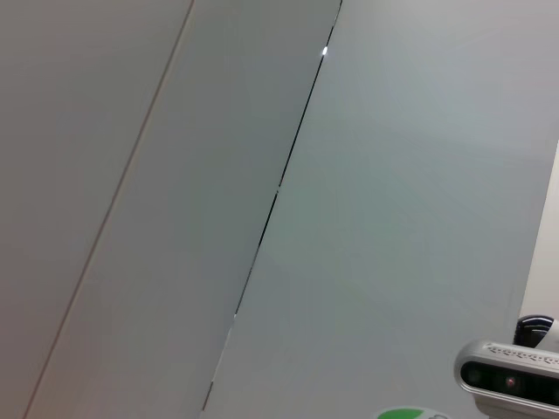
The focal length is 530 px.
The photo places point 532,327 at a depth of 75.3 inches.
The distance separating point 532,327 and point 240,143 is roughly 63.9 inches.
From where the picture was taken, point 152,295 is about 23.5 inches away.
